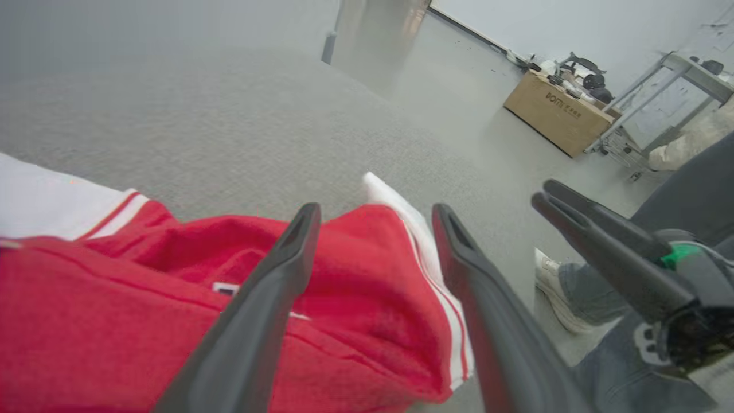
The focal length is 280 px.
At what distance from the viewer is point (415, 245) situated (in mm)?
174

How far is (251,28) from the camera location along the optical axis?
699 millimetres

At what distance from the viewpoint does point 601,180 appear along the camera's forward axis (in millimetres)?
1715

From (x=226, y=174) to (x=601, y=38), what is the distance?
395.3 cm

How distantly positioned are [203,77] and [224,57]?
0.066 m

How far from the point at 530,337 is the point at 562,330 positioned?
0.883 m

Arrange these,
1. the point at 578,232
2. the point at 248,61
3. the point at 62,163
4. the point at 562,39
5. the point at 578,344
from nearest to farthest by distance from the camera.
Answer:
the point at 578,232 < the point at 62,163 < the point at 248,61 < the point at 578,344 < the point at 562,39

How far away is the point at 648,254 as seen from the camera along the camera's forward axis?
16.0cm

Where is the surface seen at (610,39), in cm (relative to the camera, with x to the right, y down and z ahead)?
(250.3, -162.4, 272.8)

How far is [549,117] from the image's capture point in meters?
1.730

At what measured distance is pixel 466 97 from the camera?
1.833 meters

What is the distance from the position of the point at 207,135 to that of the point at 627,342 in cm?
69.0

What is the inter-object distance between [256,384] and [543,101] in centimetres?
211.6

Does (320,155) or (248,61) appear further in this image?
(248,61)

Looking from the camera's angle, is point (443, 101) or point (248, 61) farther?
point (443, 101)

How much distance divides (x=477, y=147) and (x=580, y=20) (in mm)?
2718

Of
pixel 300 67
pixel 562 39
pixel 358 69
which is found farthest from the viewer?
pixel 562 39

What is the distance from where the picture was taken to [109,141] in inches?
7.62

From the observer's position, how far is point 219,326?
62 millimetres

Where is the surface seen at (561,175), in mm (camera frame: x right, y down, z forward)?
(1070, -127, 1512)

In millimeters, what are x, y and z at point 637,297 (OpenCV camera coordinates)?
(128, 47, 125)

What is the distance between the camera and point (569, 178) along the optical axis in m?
1.520

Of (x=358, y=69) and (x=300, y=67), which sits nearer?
(x=300, y=67)
